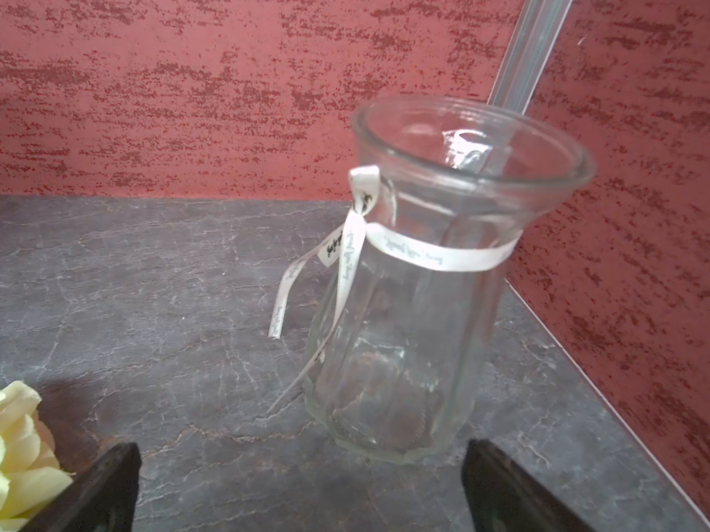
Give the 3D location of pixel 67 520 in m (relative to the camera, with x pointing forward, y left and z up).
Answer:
(0.060, 0.057, -0.047)

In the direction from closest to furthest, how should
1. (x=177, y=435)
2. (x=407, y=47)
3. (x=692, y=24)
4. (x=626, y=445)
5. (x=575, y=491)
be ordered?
(x=177, y=435) < (x=575, y=491) < (x=626, y=445) < (x=692, y=24) < (x=407, y=47)

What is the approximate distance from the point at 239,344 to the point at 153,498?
111mm

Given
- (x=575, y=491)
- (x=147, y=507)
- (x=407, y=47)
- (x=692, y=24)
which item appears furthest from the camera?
(x=407, y=47)

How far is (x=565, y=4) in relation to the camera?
40.3 centimetres

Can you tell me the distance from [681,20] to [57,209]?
60.0 cm

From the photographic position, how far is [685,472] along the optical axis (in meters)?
0.32

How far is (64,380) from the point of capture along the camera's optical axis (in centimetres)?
21.0

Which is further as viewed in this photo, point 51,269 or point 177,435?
point 51,269

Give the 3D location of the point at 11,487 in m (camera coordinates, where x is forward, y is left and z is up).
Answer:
(0.131, 0.155, -0.094)

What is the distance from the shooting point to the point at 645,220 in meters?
0.34

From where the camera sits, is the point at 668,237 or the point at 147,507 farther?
the point at 668,237

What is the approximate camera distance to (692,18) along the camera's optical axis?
0.31 m

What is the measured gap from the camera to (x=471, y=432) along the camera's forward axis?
0.26 metres

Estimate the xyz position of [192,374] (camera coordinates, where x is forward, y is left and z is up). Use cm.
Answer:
(23.7, 12.0, -7.4)

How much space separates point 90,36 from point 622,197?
533 millimetres

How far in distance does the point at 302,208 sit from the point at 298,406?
26.0cm

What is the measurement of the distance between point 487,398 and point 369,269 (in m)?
0.18

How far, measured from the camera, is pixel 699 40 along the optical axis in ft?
1.00

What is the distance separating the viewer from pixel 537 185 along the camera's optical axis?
0.390ft

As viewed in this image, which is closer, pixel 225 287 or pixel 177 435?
pixel 177 435

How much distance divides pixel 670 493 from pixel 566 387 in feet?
0.24

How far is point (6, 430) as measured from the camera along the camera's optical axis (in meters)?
0.13
